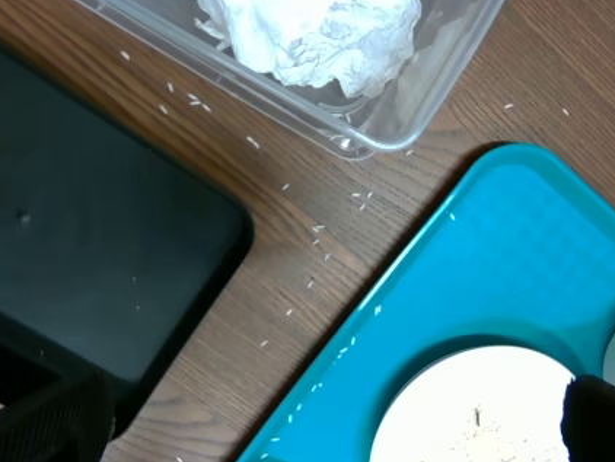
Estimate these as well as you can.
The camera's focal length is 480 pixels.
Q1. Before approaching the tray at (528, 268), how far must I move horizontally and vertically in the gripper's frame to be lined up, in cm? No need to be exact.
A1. It's 15 centimetres right and 12 centimetres down.

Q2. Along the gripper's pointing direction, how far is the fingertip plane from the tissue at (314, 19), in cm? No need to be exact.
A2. Still 25 centimetres.

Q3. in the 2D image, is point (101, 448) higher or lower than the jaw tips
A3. In the 2D image, point (101, 448) appears lower than the jaw tips.

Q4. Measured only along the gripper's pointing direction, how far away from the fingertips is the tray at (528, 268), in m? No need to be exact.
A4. It's 0.25 metres.

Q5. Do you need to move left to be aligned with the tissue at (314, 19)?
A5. yes

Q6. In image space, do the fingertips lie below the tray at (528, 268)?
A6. Yes.

